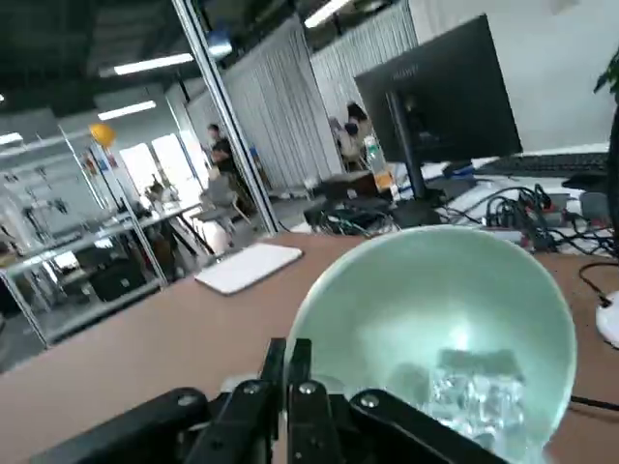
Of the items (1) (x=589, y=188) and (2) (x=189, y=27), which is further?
(2) (x=189, y=27)

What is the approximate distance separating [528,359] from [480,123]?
2.725ft

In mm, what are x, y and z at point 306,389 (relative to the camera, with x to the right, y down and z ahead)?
(-1, 44, 108)

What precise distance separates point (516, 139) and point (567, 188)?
14.7cm

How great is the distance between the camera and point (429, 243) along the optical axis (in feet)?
0.543

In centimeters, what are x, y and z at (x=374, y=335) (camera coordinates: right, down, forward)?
(3.1, 4.9, 18.5)

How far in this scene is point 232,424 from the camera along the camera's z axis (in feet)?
0.284

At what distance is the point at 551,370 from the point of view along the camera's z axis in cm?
15.9

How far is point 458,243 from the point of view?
16.3 centimetres

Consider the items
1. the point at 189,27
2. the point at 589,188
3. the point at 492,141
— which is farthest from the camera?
the point at 189,27

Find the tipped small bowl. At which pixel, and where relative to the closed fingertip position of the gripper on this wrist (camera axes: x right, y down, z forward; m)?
(445, 309), offset (0.074, -0.015, 0.028)

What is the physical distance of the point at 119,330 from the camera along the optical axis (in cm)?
94.2

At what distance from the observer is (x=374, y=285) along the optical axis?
0.176m

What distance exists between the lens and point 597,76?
241.0cm

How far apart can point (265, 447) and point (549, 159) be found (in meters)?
1.170

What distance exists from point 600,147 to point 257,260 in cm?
99.3

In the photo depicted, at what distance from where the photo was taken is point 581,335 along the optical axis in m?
0.405

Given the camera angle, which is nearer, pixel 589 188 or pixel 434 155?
pixel 589 188
